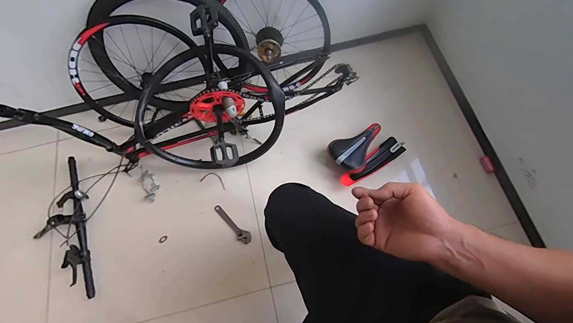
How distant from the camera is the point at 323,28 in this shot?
3.206 ft

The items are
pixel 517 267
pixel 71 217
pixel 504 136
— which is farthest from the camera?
pixel 71 217

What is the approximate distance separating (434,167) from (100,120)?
4.710ft

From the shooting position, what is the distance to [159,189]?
1116mm

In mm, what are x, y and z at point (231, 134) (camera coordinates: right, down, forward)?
(-230, -114, 1168)

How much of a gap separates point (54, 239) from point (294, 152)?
97.0 centimetres

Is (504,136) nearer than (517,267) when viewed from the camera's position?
No

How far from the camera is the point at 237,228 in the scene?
41.42 inches

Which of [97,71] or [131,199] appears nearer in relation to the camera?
[97,71]

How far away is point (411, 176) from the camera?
2.175m

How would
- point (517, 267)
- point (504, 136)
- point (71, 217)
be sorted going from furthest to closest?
1. point (71, 217)
2. point (504, 136)
3. point (517, 267)

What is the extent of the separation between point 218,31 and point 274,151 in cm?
50.3

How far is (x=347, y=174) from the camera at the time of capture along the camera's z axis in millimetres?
1035

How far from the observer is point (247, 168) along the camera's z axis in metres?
1.116

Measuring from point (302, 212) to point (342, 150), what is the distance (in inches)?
20.45

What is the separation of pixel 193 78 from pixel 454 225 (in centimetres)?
100.9

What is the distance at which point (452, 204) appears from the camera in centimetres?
111.8

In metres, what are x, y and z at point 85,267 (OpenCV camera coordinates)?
(-0.735, 0.387, 1.026)

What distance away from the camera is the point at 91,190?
1.124m

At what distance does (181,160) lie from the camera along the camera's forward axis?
1066 mm

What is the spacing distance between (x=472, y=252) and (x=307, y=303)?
0.314 metres

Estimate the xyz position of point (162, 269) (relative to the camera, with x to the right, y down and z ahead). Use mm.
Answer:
(-457, 398, 1029)

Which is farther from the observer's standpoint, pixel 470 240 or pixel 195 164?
pixel 195 164
